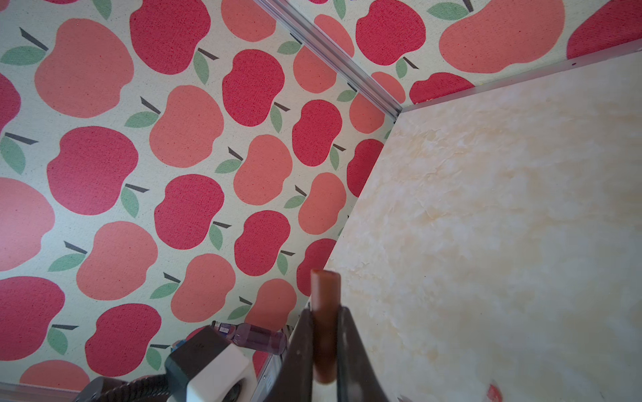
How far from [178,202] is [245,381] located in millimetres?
531

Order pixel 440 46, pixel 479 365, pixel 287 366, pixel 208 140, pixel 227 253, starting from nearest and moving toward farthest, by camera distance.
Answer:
pixel 287 366 < pixel 479 365 < pixel 440 46 < pixel 208 140 < pixel 227 253

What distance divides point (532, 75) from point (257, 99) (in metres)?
0.58

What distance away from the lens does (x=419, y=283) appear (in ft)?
1.25

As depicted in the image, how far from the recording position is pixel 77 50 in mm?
456

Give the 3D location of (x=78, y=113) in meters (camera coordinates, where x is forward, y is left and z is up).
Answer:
(0.469, 0.515, 0.151)

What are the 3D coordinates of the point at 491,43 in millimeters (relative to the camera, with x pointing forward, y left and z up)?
(400, -298, 246)

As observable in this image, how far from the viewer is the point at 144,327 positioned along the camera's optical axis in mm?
569

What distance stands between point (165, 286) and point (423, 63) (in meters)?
0.82

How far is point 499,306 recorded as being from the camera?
27.7 cm

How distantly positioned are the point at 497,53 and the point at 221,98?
595 mm

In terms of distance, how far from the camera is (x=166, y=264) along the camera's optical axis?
56.8 cm

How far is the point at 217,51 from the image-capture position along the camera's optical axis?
21.61 inches

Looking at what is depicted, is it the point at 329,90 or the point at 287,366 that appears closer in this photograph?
the point at 287,366

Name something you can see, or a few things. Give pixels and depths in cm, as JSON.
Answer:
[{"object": "brown pen cap", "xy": [324, 306], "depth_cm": 8.8}]

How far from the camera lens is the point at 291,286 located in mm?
697

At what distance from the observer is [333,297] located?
88 mm
